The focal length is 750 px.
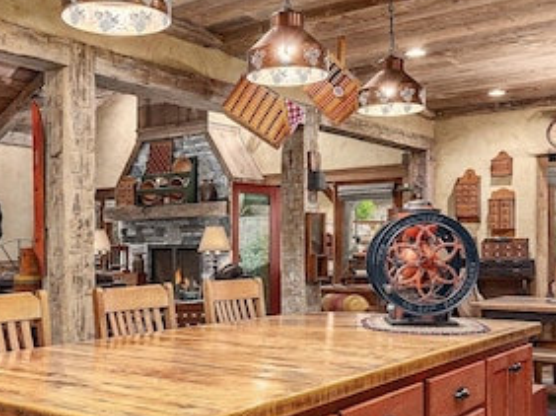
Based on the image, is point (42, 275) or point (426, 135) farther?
point (426, 135)

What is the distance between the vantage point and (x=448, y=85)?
7.72 meters

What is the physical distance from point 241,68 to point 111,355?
167 inches

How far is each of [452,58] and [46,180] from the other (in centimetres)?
377

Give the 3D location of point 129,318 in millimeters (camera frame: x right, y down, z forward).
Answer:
(-598, 443, 2943)

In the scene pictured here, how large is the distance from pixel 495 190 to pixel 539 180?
0.46 m

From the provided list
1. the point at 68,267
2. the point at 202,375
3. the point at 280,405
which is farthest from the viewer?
the point at 68,267

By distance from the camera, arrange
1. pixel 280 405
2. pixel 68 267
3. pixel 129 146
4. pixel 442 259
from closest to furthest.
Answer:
pixel 280 405
pixel 442 259
pixel 68 267
pixel 129 146

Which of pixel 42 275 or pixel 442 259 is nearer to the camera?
pixel 442 259

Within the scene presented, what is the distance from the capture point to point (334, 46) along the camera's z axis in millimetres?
5965

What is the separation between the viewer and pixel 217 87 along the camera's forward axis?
5.76 metres

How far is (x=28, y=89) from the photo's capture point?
9.46m

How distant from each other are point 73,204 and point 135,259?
6.88m

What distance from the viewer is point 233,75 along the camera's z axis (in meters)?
6.01

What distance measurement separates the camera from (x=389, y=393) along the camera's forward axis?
201cm

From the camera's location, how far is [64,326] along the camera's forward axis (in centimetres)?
424

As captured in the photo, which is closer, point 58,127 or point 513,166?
point 58,127

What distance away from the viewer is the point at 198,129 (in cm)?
1044

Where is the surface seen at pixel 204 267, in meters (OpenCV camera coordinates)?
(-1.04, 0.83, 10.37)

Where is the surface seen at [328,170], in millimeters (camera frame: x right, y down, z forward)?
(656, -490, 10451)

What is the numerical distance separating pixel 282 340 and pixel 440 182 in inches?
274

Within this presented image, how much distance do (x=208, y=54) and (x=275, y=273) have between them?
4741 millimetres

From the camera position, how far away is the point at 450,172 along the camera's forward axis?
9168 millimetres
